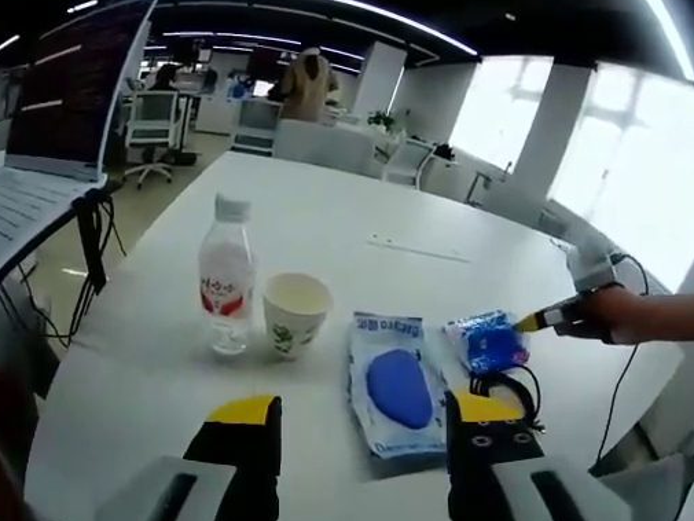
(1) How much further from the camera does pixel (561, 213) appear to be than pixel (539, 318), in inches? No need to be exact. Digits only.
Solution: 77
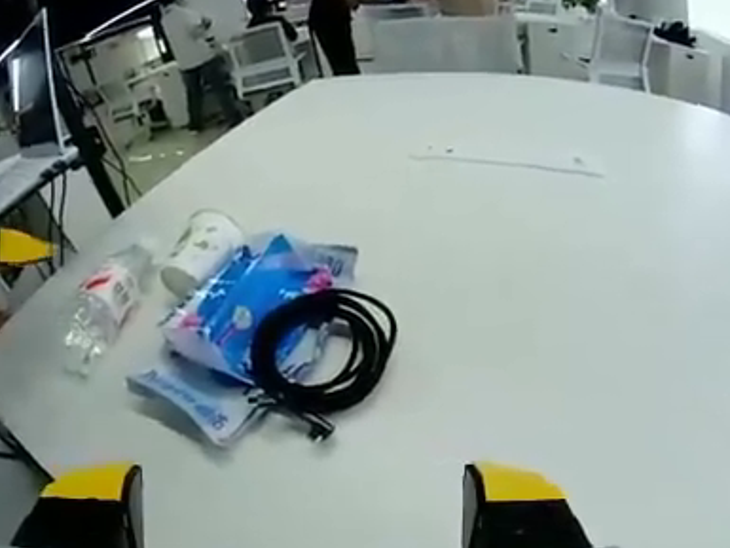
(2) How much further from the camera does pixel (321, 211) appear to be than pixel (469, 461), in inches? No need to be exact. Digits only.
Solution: 10
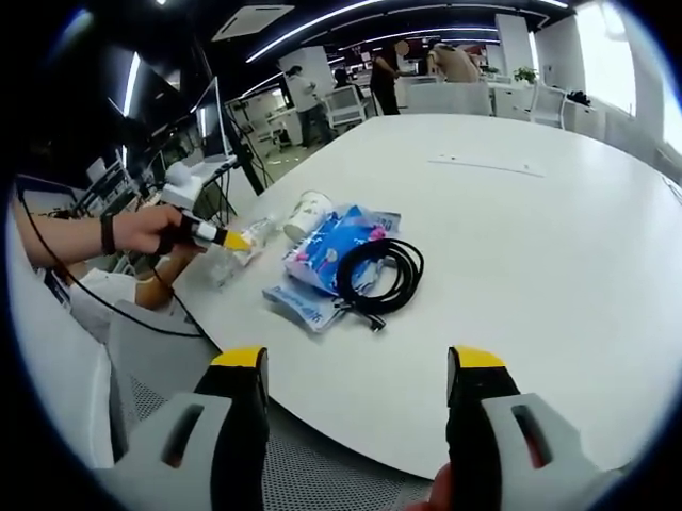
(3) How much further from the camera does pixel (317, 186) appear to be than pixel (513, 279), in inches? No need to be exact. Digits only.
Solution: 13
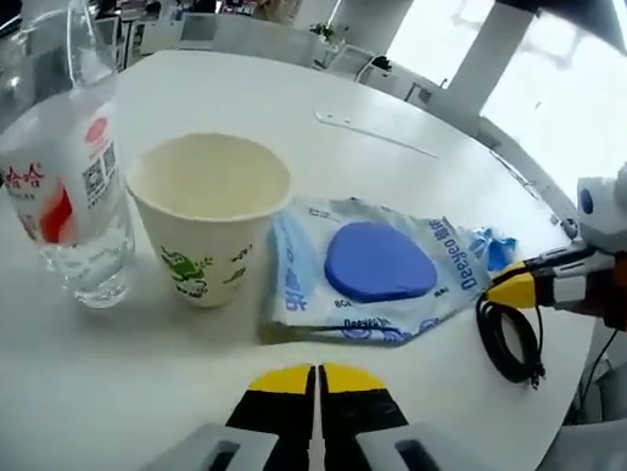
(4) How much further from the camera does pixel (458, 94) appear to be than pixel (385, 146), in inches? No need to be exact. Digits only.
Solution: 77
